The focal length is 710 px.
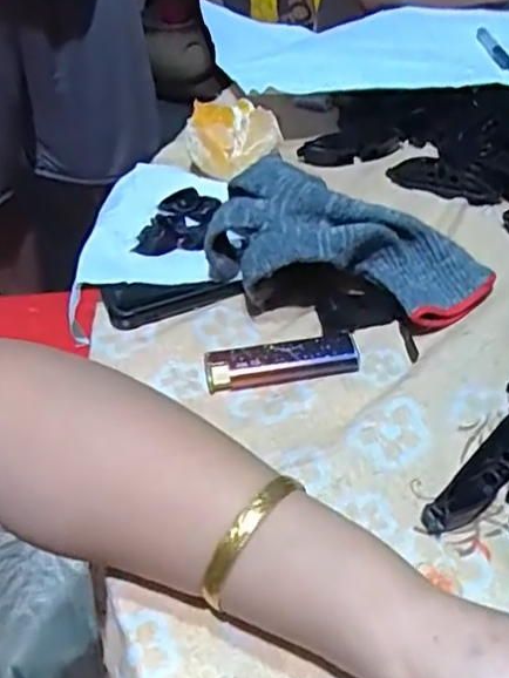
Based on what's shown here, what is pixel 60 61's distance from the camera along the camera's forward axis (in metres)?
1.066

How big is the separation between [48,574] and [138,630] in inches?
16.51

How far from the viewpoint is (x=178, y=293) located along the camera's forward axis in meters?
0.415

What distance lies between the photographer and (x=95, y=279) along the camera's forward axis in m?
0.411

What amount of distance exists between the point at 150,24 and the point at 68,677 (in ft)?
8.018

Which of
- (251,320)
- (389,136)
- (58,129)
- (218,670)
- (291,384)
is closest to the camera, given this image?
(218,670)

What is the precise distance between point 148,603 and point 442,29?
64.4 cm

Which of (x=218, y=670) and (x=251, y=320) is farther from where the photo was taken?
(x=251, y=320)

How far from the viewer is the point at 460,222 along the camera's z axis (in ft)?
1.531

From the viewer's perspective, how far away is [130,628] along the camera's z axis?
28.0cm

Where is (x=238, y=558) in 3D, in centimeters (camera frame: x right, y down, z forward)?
(-0.5, 7.5, 24.3)

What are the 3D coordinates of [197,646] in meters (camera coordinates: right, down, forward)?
(-0.022, 0.118, 0.273)

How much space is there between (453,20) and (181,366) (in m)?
0.549

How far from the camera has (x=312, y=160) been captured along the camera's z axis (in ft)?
1.742

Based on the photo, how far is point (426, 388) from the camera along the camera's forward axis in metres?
0.356

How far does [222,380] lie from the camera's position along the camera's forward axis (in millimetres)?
366

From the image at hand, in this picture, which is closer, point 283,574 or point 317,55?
point 283,574

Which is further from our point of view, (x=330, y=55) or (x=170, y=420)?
(x=330, y=55)

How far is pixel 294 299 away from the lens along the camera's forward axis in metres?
0.416

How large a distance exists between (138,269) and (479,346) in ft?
0.662

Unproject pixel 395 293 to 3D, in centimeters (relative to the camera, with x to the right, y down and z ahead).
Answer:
(7.8, -2.5, 39.1)

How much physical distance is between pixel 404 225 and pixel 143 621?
247 mm

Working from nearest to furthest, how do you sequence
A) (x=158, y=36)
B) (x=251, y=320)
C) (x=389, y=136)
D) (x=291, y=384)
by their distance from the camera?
(x=291, y=384) → (x=251, y=320) → (x=389, y=136) → (x=158, y=36)
